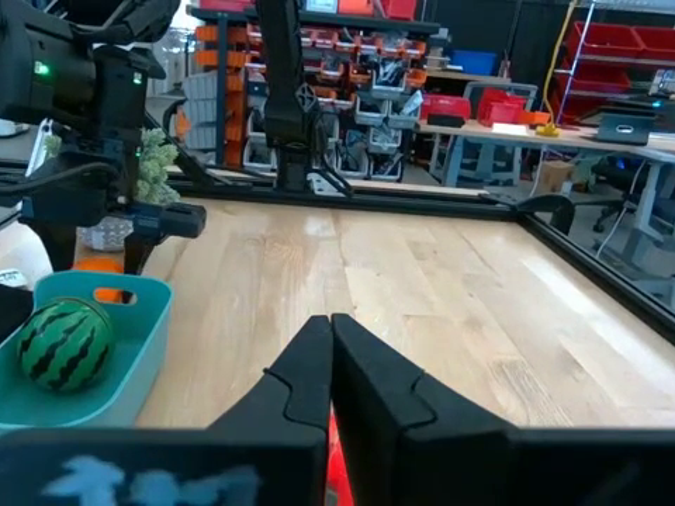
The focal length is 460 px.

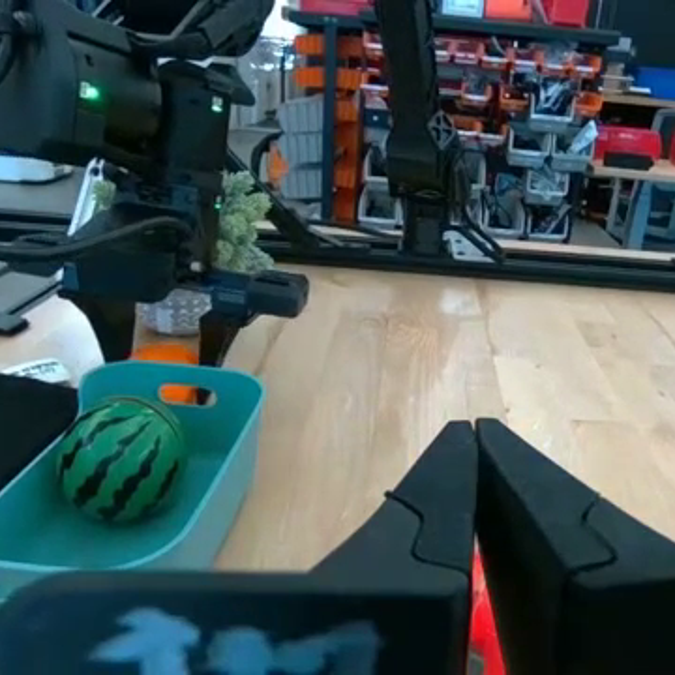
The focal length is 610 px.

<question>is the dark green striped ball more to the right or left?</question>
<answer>left</answer>
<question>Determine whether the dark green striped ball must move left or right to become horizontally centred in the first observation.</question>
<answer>right</answer>
